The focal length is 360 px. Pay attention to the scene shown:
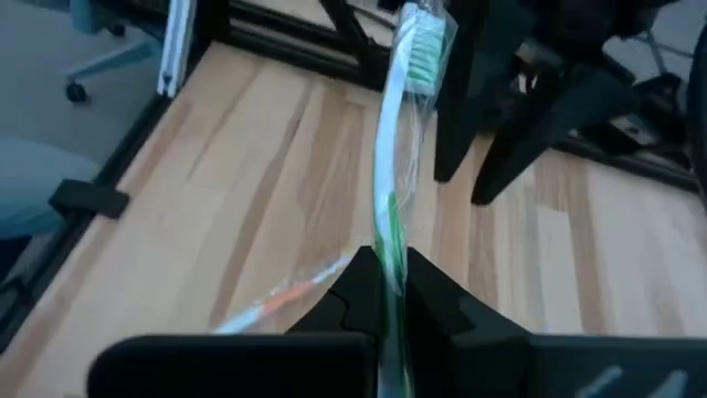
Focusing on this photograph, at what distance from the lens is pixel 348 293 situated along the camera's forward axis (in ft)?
0.243

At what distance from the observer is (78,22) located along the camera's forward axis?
3.002 feet

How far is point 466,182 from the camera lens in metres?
0.441

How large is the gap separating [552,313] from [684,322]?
0.566ft

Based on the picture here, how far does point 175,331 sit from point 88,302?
0.241 ft

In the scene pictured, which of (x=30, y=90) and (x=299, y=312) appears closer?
(x=299, y=312)

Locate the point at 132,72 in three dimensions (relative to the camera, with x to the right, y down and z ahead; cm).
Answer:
(-86.9, -50.2, 140.1)

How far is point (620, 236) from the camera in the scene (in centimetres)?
45.4

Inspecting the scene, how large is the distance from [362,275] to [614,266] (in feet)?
1.543

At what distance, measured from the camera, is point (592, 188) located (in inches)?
19.13

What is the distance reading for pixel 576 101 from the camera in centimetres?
15.6

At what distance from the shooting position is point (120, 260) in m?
0.312

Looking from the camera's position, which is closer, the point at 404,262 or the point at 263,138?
the point at 404,262

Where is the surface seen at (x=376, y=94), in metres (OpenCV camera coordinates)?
(0.031, -0.141, 0.481)

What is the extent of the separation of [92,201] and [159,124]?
0.109 metres

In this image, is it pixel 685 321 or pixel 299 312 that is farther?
pixel 685 321

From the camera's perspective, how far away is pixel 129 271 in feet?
1.014

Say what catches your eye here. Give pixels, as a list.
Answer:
- clear wrapper (403, 100)
